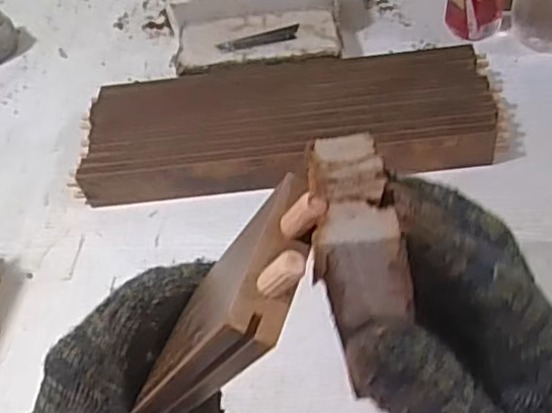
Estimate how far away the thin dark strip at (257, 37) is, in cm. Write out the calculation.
Edge pixels: (217, 48), (299, 27)
True span ≈ 10.7 cm
Span in the image = √((299 − 217)² + (48 − 27)²) = 85 px
Focal length ≈ 640 px
Distance = focal length × true span / span in the image = 640 × 10.7 / 85 = 80.6 cm
